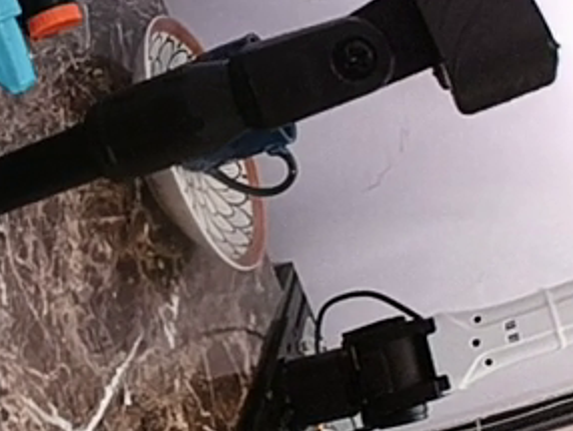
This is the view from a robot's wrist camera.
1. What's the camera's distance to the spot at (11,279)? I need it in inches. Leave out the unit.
11.7
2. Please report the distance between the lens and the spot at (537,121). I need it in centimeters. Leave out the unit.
71.4
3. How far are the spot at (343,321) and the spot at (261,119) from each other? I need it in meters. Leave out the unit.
0.676
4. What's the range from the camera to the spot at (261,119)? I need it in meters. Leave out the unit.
0.171
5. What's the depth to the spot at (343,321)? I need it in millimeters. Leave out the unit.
825
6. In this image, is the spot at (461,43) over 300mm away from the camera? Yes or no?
No
